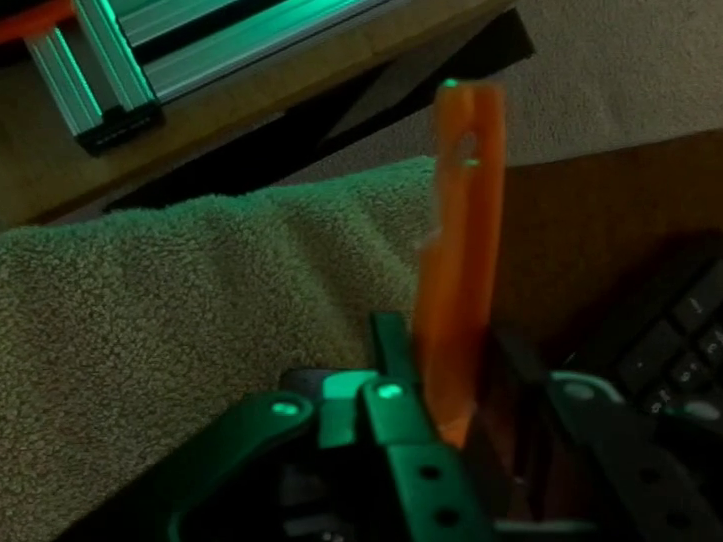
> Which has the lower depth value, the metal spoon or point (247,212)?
I can't find the metal spoon in this picture.
> What is the depth value of point (536,72)? Measure in cm.
116.9 centimetres.
> Has the orange spatula got more than 6 centimetres of space between it and the camera? (Y/N)
Y.
